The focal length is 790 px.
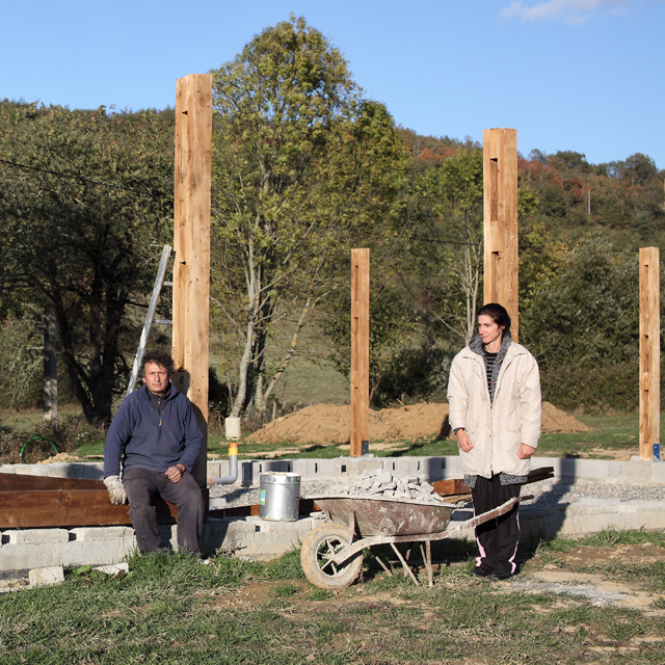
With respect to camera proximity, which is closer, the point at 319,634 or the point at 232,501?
the point at 319,634

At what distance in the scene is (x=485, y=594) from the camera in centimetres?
455

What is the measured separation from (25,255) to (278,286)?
606 cm

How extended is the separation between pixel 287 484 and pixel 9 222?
13.3 meters

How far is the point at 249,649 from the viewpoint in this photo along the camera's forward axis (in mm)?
3545

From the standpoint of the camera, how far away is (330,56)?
2034cm

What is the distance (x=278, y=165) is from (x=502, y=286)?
44.3 ft

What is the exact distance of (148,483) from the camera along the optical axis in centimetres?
511

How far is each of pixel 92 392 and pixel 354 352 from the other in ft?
32.3

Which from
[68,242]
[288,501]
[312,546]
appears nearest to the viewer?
[312,546]

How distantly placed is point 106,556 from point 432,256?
24184 millimetres

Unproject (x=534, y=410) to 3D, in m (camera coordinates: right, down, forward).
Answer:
(1.26, 0.49, 4.95)

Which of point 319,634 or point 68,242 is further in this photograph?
point 68,242

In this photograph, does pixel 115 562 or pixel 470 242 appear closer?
pixel 115 562

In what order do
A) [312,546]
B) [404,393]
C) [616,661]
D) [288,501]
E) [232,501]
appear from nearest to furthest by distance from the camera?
[616,661], [312,546], [288,501], [232,501], [404,393]

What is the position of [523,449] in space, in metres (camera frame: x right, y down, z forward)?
(1.20, 0.73, 4.98)

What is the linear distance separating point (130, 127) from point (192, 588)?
17058 mm

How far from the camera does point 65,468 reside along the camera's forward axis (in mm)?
9500

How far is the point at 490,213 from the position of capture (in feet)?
22.6

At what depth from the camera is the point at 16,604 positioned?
4.06 meters

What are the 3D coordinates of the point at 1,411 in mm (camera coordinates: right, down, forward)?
(-9277, 2228, 22266)

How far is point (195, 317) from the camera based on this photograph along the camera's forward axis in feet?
19.1

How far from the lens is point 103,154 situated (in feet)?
59.8
